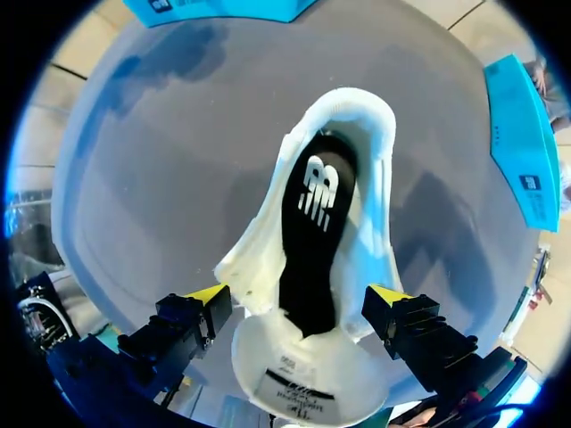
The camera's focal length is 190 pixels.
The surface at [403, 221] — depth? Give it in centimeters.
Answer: 20.0 centimeters
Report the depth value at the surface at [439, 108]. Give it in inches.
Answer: 7.1 inches
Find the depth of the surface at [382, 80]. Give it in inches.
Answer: 6.9 inches
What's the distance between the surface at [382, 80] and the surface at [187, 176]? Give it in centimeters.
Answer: 26.8 centimeters
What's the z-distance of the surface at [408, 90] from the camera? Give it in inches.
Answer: 7.0 inches
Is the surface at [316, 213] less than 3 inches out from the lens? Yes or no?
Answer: No
